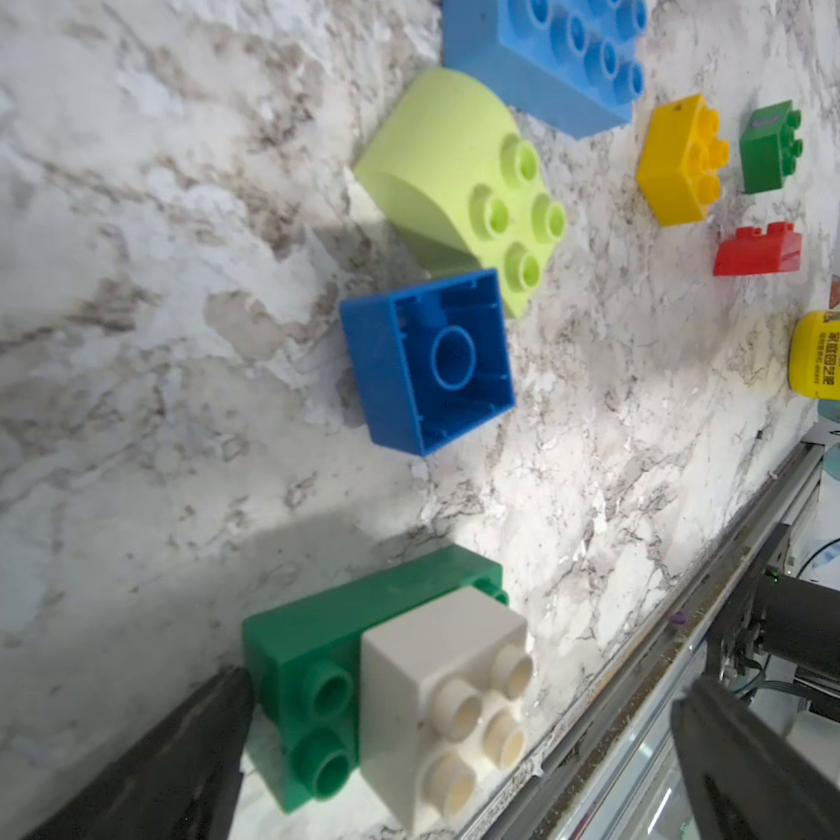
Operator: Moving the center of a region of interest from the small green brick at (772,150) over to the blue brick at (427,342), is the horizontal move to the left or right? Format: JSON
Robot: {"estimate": "left"}
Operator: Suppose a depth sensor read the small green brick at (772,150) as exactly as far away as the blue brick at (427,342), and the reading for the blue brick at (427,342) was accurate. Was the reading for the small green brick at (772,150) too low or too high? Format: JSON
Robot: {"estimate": "too low"}
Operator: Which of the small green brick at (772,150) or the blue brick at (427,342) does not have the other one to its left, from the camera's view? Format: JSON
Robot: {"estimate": "the blue brick"}
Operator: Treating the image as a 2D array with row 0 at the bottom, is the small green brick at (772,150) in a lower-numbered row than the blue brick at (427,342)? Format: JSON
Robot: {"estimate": "no"}
